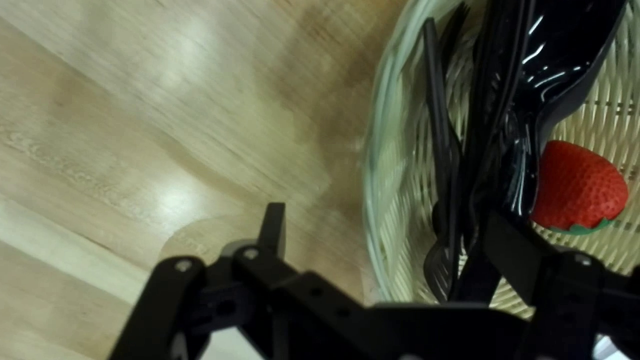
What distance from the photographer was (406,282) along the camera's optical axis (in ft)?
0.709

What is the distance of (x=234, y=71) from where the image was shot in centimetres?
17.6

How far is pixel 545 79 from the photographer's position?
156 mm

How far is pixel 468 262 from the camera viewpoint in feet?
0.545

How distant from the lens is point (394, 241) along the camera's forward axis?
0.694 ft

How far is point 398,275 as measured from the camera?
0.701 feet

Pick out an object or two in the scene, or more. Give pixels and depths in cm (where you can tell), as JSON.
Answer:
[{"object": "red strawberry", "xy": [580, 185], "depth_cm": 17.5}, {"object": "fork", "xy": [440, 264]}, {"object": "wicker basket", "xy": [372, 200], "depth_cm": 16.8}]

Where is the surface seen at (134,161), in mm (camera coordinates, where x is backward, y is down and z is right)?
(-187, -9, -95)

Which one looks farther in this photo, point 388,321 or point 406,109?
point 406,109

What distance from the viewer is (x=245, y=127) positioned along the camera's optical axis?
0.616ft

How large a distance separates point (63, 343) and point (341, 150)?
0.207 meters

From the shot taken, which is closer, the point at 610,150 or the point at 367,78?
the point at 367,78

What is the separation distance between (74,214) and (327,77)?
151 mm

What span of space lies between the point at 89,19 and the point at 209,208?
10.4cm

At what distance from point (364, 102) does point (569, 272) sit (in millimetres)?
119

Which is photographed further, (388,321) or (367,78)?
(367,78)

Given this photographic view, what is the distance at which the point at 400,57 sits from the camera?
0.146 metres

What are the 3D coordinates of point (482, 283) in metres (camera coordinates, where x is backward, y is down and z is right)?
(-0.166, 0.047, 0.073)
